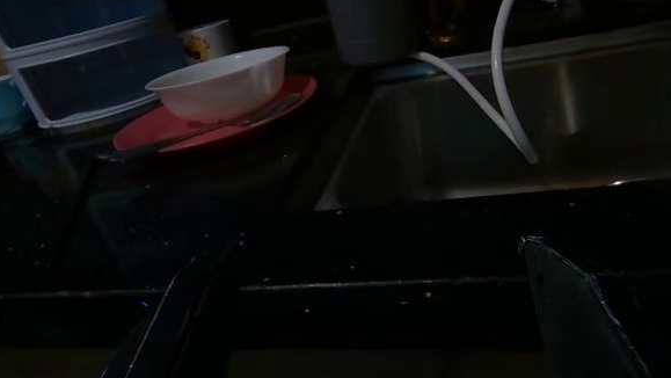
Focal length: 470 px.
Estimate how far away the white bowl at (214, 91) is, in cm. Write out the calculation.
Physical size: about 12.2 cm
Opposite edges: (165, 105), (282, 72)
Size in pixels = sqrt((282 - 165)^2 + (105 - 72)^2) = 122 px
Distance from the camera = focal length * physical size / size in pixels = 470 * 12.2 / 122 = 47.0 cm
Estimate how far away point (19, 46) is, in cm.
60.1
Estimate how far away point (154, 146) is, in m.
0.405
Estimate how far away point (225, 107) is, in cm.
46.0
